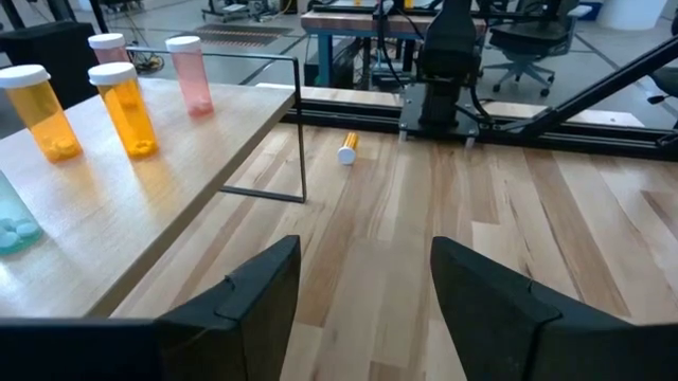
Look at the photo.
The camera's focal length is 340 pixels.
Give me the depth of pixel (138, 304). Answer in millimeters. 319 millimeters.
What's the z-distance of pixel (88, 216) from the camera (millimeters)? 197 millimeters.
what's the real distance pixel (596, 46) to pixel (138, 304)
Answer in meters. 4.923 meters.
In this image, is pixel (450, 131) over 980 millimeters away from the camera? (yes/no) No.
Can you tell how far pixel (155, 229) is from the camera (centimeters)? 18.7 centimeters.
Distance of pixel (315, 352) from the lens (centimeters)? 28.0 centimeters.
